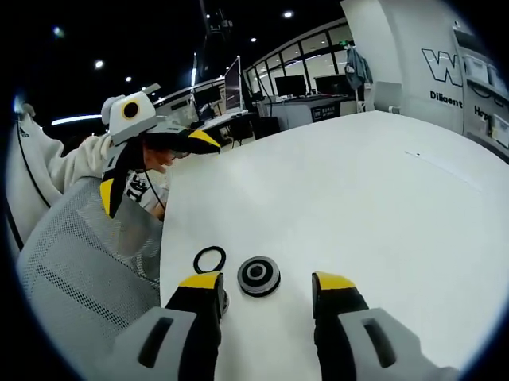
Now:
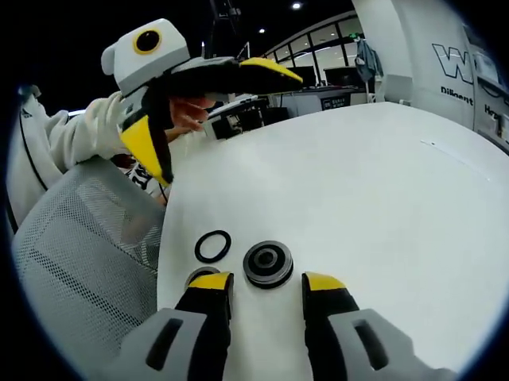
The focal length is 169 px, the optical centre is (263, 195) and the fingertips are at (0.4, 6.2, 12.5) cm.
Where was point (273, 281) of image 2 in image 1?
[263, 291]
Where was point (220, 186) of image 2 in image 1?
[214, 202]
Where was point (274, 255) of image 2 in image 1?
[264, 268]
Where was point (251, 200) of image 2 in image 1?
[243, 216]
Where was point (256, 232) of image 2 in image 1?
[248, 248]
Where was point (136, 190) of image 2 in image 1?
[130, 204]
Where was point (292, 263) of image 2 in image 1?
[279, 276]
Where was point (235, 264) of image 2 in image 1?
[230, 276]
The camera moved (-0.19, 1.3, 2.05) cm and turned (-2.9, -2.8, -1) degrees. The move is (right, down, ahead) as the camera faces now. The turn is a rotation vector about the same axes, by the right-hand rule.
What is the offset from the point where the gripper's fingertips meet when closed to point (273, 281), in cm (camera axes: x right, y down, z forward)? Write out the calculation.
Same point in image 1: (263, 291)
Lens distortion: too large to triangulate
Depth ≈ 11.9 cm
Right of the camera ≈ 0.8 cm
Down from the camera ≈ 6.7 cm
From the fingertips = (right, down, depth) - fingertips = (0.8, 6.7, 11.9) - (0.4, 6.2, 12.5) = (0.4, 0.5, -0.6) cm
Would closing now pinch that exact spot? yes
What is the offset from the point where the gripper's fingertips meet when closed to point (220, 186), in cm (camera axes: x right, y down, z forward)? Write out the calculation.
Same point in image 1: (214, 202)
Lens distortion: small
Corrected for the turn = (214, 202) rotated by (2.9, 2.8, 1) degrees = (223, 193)
Disparity in y = 193 - 186 = 7 px, too small to triangulate
Depth ≈ 29.6 cm
Right of the camera = (x - centre x) * depth / focal length = (220 - 263) * 29.6 / 169 = -7.5 cm
Down from the camera = (y - centre y) * depth / focal length = (186 - 195) * 29.6 / 169 = -1.6 cm
From the fingertips = (right, down, depth) - fingertips = (-7.5, -1.6, 29.6) - (0.4, 6.2, 12.5) = (-7.9, -7.8, 17.1) cm
Would closing now pinch that exact spot? no
